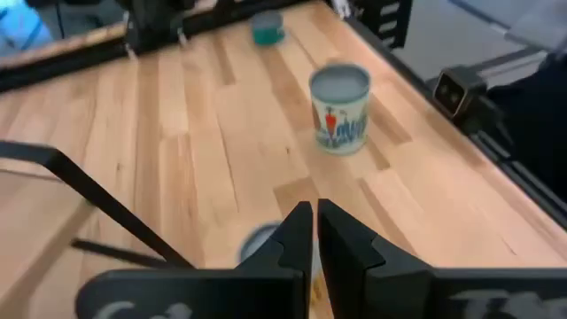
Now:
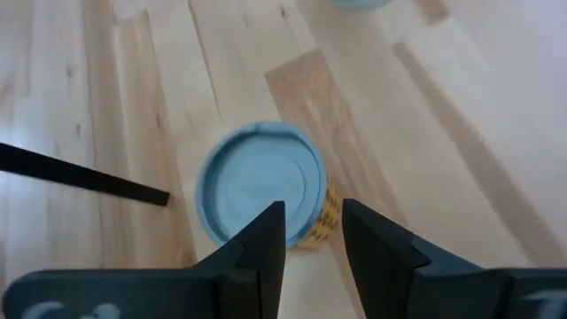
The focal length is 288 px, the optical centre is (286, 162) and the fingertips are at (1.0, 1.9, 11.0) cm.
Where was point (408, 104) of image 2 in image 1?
[367, 218]
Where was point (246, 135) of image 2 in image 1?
[263, 229]
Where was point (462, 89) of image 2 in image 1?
[400, 213]
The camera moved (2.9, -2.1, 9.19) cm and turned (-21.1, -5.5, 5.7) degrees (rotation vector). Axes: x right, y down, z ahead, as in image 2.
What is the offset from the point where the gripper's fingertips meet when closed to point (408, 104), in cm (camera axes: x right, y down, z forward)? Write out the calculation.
In image 1: (367, 218)
Lens distortion: small, but the parallax is too slight for a reliable depth
Depth ≈ 17.4 cm
Right of the camera = (x − centre x) × depth ÷ focal length = (408 − 286) × 17.4 ÷ 288 = 7.4 cm
Down from the camera = (y − centre y) × depth ÷ focal length = (104 − 162) × 17.4 ÷ 288 = -3.5 cm
From the fingertips = (right, down, depth) − fingertips = (7.4, -3.5, 17.4) − (1.0, 1.9, 11.0) = (6.4, -5.4, 6.4) cm
Between the fingers? no
